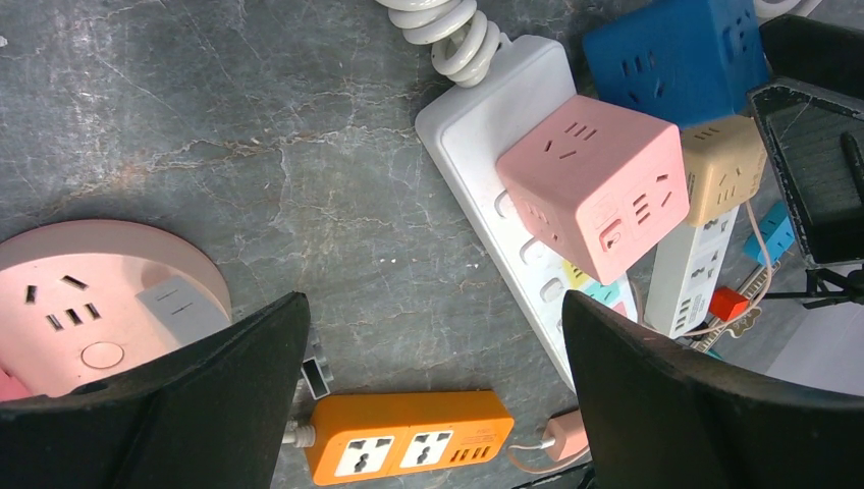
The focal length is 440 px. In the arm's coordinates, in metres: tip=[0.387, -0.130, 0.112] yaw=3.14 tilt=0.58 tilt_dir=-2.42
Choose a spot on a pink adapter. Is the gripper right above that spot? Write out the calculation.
Pink adapter: at (592, 170)
Going straight down, the gripper lands at: (348, 196)
Error right in the image ≈ 0.085 m
Error up in the image ≈ 0.026 m
Image right, in the arm's axes = (cos(yaw), sin(yaw)) = (cos(3.14), sin(3.14)) = (-1.000, 0.002)
Image up, in the arm's axes = (-sin(yaw), cos(yaw)) = (-0.002, -1.000)
Move = error right × image right + error up × image up = 0.085 × (-1.000, 0.002) + 0.026 × (-0.002, -1.000) = (-0.085, -0.026) m
Target = tip + move = (0.387, -0.130) + (-0.085, -0.026) = (0.302, -0.156) m
Distance to move = √((-0.085)² + (-0.026)²) = 0.089 m
Lined up (within 0.02 m)? 0.089 ≥ 0.02, so no
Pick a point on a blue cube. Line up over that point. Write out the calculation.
Blue cube: at (676, 56)
Going straight down, the gripper lands at: (348, 196)
Error right in the image ≈ 0.140 m
Error up in the image ≈ 0.066 m
Image right, in the arm's axes = (cos(yaw), sin(yaw)) = (cos(3.14), sin(3.14)) = (-1.000, 0.002)
Image up, in the arm's axes = (-sin(yaw), cos(yaw)) = (-0.002, -1.000)
Move = error right × image right + error up × image up = 0.140 × (-1.000, 0.002) + 0.066 × (-0.002, -1.000) = (-0.140, -0.066) m
Target = tip + move = (0.387, -0.130) + (-0.140, -0.066) = (0.247, -0.196) m
Distance to move = √((-0.140)² + (-0.066)²) = 0.155 m
Already lined up (within 0.02 m)? 0.155 ≥ 0.02, so no
